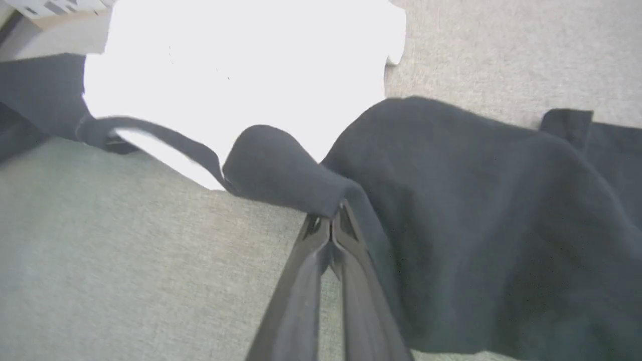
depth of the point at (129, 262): 170mm
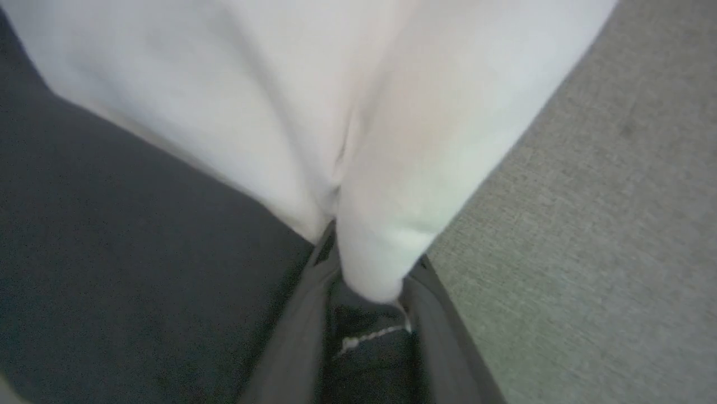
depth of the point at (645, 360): 84mm
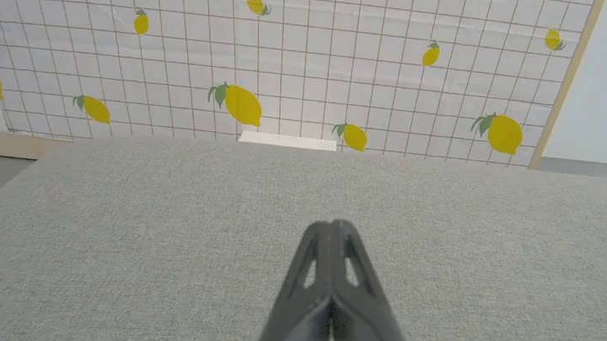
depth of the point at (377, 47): 872mm
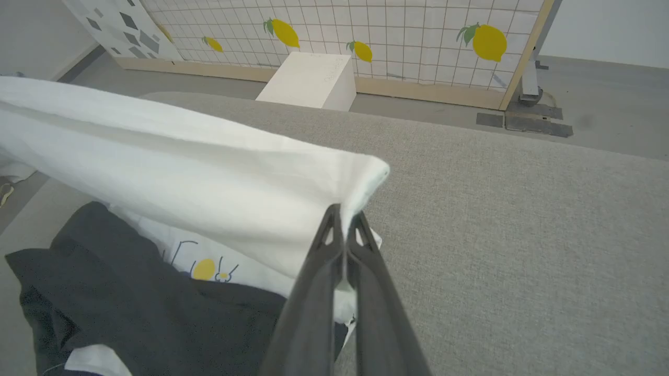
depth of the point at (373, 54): 770mm
